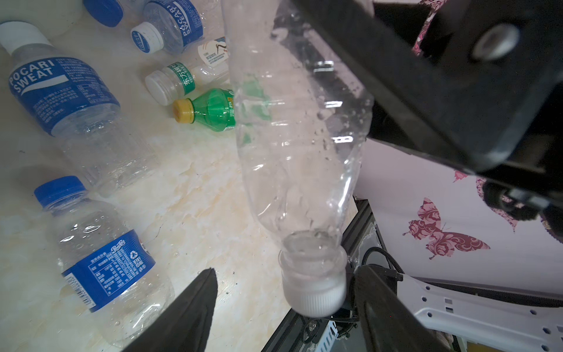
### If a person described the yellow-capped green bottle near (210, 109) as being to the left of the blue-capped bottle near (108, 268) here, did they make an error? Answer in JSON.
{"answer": "yes"}

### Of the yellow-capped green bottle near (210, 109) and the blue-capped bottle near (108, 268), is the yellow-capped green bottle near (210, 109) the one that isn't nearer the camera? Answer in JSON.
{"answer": "yes"}

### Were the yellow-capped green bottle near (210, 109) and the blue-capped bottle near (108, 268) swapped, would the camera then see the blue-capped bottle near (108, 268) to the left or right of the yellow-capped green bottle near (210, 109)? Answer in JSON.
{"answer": "right"}

